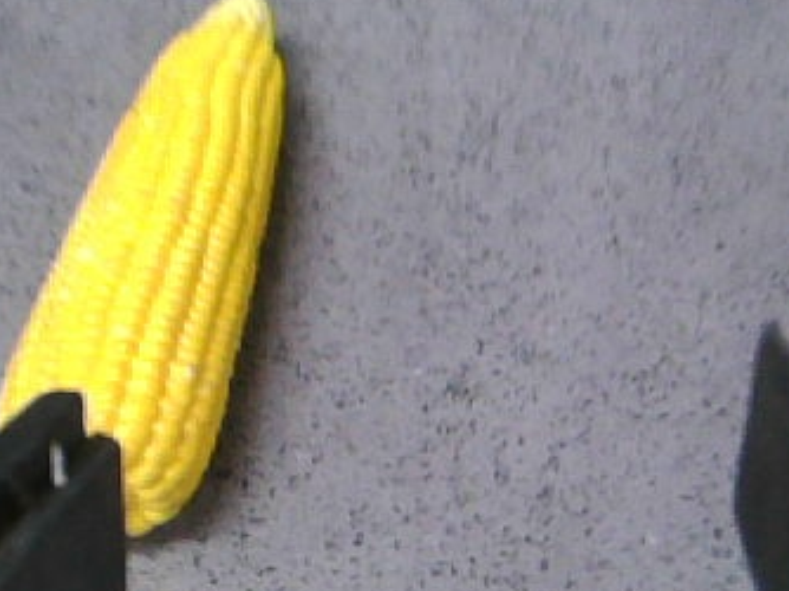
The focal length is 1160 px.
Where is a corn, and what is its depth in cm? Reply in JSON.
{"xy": [138, 313], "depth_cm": 27.1}
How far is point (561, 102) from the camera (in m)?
0.386
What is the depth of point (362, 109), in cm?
38.4
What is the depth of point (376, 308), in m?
0.328
